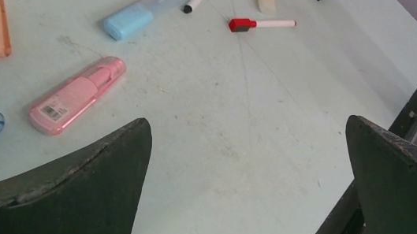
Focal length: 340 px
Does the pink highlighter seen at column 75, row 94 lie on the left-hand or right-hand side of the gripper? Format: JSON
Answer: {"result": "left"}
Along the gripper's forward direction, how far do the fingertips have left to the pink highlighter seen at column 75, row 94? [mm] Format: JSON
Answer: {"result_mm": 74}
